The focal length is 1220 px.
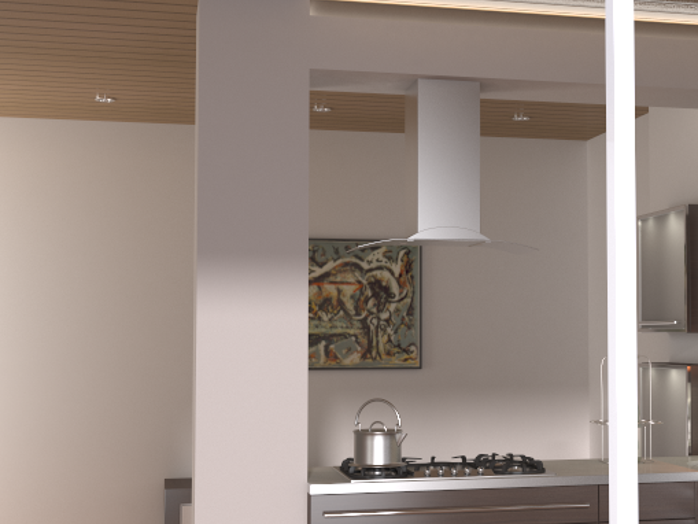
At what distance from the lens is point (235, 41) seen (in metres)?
4.53

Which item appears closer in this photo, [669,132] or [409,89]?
[409,89]

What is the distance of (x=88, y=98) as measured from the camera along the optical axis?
665cm

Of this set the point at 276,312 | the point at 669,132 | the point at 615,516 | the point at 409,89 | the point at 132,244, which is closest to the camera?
the point at 615,516

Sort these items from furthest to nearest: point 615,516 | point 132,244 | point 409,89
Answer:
point 132,244, point 409,89, point 615,516

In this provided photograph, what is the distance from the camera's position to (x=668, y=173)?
6.13 meters

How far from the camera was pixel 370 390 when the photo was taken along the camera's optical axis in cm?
749

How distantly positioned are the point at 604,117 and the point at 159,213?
268 centimetres

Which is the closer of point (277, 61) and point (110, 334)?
point (277, 61)

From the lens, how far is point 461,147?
471cm

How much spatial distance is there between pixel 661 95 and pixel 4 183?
4.00 metres

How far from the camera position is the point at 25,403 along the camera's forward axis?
23.6 feet

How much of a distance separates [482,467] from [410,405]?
2984 mm

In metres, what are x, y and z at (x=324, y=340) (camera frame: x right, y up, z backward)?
(-0.15, -0.48, -7.46)

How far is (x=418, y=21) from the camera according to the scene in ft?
15.3

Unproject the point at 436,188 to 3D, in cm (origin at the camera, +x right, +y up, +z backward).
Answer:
(34, 28, -469)

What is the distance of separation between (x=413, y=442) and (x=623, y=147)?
256 inches

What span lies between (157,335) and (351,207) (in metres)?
1.39

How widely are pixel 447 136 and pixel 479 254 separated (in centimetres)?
301

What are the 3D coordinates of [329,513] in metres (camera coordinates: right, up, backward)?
(-0.07, -0.90, -4.37)

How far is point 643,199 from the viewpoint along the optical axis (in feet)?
22.4

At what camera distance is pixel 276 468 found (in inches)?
175

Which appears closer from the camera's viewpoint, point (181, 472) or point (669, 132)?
point (669, 132)
